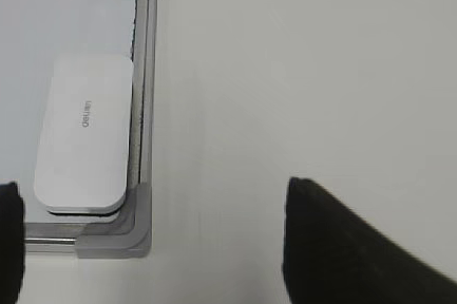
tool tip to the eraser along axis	221 mm
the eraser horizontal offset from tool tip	Left 42 mm
